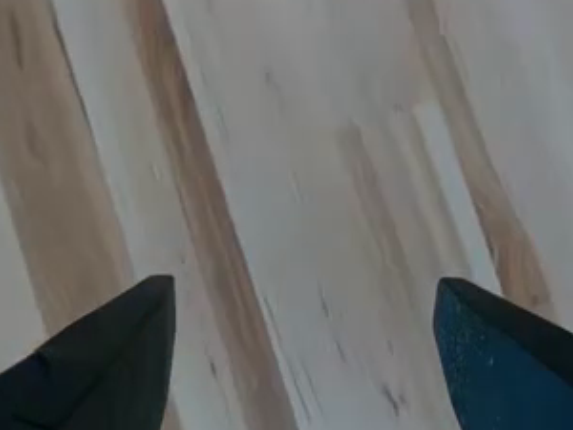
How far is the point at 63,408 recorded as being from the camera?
61 millimetres

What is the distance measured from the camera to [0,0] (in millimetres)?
251

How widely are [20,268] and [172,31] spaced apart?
0.377ft

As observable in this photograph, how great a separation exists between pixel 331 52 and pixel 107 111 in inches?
3.63

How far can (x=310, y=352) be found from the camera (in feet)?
0.78

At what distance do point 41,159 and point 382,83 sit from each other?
14.1cm

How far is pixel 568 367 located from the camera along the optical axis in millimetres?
76

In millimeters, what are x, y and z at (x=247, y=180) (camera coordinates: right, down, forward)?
(-16, -13, 241)

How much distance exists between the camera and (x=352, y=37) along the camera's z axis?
9.32 inches

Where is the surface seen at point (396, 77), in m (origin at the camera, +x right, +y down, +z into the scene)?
(0.041, -0.052, 0.235)

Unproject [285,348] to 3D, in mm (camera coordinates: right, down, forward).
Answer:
(-1, 51, 239)

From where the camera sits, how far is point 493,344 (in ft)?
0.29

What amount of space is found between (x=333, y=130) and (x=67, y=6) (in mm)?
121

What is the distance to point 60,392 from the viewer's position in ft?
0.21

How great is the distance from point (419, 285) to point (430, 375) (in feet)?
0.11

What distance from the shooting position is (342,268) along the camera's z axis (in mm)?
237

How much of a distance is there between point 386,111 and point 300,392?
11.2 centimetres

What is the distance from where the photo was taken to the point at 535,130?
23.0 centimetres
